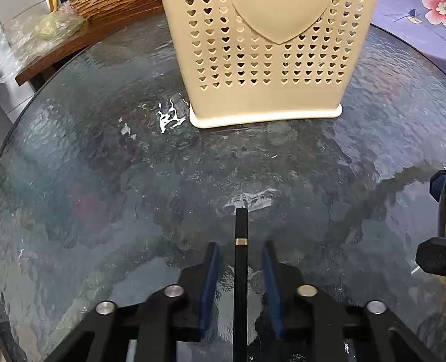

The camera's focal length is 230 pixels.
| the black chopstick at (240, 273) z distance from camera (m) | 0.123 |
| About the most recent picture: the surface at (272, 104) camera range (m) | 0.172 |
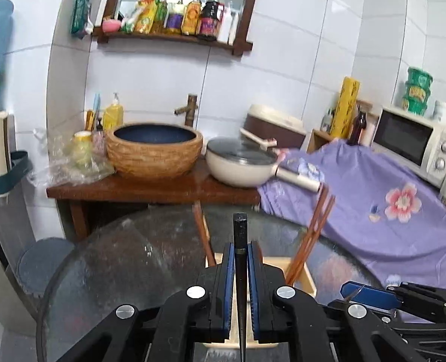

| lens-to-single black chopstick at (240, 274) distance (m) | 0.118 |
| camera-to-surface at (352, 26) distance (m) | 1.043 |
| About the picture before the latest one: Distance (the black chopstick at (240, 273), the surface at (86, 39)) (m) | 0.677 |
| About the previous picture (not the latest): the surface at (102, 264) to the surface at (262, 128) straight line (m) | 0.158 |
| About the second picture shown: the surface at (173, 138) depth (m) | 1.000 |
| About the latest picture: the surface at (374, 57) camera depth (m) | 0.984 |
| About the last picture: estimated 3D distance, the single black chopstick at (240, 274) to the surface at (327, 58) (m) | 1.408 |
